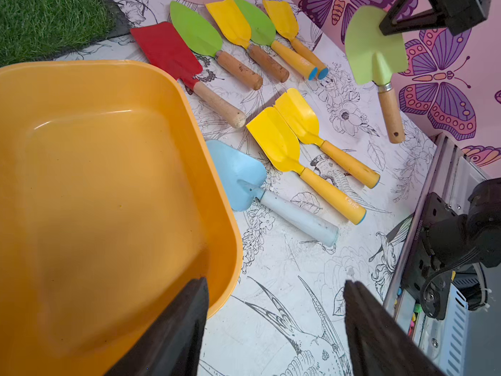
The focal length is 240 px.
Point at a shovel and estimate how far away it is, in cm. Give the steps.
Pixel: (375, 52)
Endpoints: (360, 7), (401, 119)
Apparent span = sqrt((401 - 360)^2 + (119 - 7)^2) = 119 px
Actual span: about 15.9 cm
Distance from the camera = focal length * actual span / apparent span = 240 * 15.9 / 119 = 32.1 cm
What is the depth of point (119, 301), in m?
0.21
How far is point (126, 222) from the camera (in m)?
0.23
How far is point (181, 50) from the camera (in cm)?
35.5
